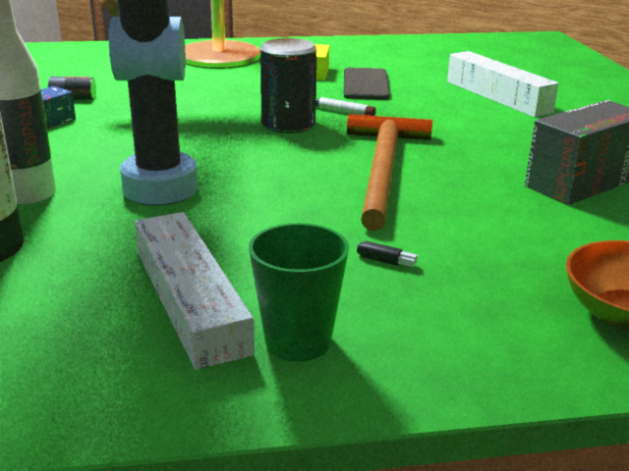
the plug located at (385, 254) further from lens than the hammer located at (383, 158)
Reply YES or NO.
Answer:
NO
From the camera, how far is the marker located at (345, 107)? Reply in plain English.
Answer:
I'd estimate 42.7in.
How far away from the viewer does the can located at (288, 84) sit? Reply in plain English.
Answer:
Maybe 38.9in.
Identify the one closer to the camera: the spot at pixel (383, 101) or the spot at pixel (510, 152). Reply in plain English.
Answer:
Should be the spot at pixel (510, 152).
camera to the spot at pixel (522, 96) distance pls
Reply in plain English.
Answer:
Its depth is about 43.5in.
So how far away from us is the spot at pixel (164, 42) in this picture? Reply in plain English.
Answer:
29.6in or so.
